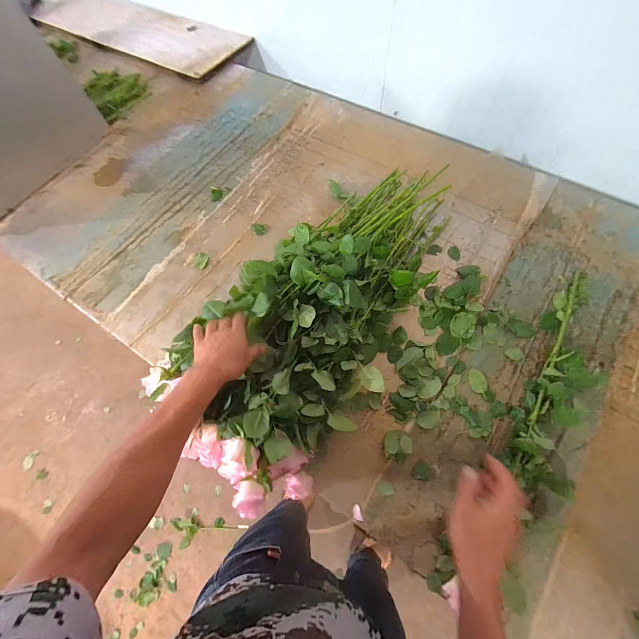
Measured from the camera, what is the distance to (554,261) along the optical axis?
70.3 centimetres

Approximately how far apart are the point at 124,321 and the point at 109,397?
1.01m

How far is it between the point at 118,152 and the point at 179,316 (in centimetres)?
59.8

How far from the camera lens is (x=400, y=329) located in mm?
653

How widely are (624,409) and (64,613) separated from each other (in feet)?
2.81

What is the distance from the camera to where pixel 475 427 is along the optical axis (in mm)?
577

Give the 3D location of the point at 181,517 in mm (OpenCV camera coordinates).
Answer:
(-545, 780, 1167)

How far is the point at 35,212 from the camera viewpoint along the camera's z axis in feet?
2.81

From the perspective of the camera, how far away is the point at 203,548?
1.11m

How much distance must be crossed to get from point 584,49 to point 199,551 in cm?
191.0

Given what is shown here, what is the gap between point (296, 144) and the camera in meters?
0.89

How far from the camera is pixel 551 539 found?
1.664ft

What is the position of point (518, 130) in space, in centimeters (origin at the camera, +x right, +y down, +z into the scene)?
(58.0, -55.1, 86.6)

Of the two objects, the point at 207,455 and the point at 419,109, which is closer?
the point at 207,455

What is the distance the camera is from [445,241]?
743 millimetres

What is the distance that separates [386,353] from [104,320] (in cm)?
66.2

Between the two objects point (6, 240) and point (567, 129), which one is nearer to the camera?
point (6, 240)

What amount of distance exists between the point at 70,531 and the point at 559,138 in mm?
1293

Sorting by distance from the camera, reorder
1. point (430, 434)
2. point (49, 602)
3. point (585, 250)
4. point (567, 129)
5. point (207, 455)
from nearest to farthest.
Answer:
point (49, 602) < point (207, 455) < point (430, 434) < point (585, 250) < point (567, 129)

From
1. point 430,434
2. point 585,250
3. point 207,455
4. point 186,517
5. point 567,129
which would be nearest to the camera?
point 207,455

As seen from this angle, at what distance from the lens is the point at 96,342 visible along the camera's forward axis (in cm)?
144.5

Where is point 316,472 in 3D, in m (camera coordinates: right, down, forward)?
(-0.006, 0.288, 0.557)
